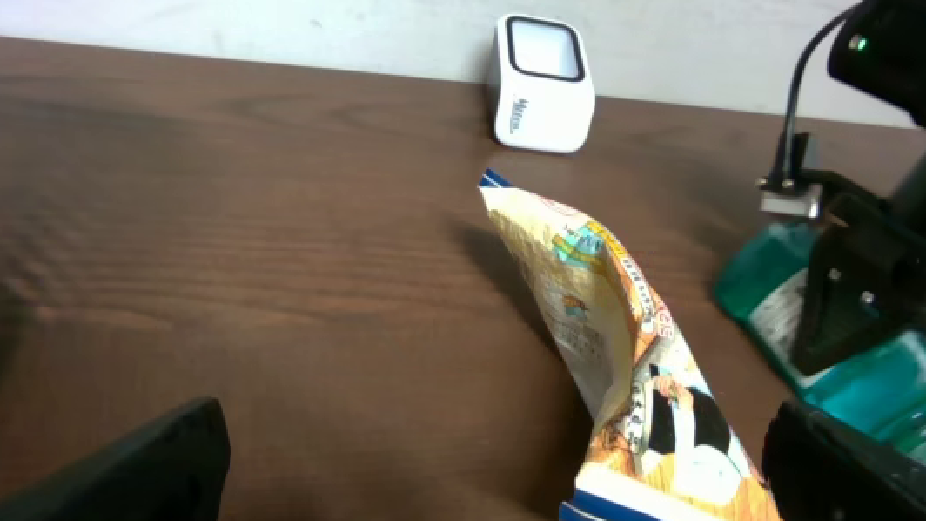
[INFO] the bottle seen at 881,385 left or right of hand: Right.
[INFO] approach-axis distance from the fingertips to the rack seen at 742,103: Not in view.
